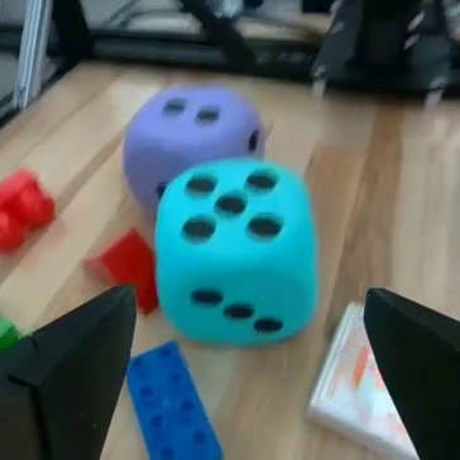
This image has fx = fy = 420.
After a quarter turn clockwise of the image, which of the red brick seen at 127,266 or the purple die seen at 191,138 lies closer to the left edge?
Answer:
The red brick
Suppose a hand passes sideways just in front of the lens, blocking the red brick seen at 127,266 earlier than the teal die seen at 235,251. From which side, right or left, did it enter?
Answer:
Left
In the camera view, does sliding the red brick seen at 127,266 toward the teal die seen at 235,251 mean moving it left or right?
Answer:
Right
